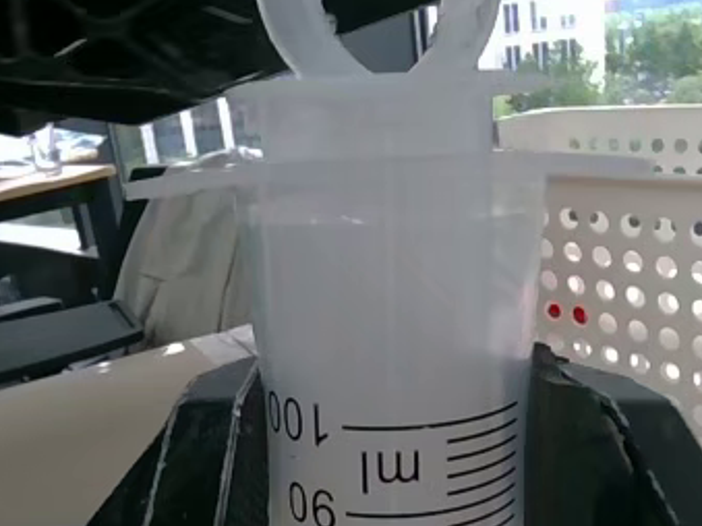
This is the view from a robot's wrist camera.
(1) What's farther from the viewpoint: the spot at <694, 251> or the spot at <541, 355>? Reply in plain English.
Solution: It's the spot at <694, 251>.
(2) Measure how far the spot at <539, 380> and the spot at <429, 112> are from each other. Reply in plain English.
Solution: That's roughly 31 mm.
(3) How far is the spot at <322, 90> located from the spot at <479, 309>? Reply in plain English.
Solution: About 27 mm, straight-line.
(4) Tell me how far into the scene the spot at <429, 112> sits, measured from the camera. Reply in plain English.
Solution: Roughly 83 mm.
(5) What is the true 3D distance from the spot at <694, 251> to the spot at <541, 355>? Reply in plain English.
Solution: I get 223 mm.
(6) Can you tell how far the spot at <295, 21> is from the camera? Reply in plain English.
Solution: About 91 mm from the camera.
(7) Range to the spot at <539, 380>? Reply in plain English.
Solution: Estimated at 90 mm.
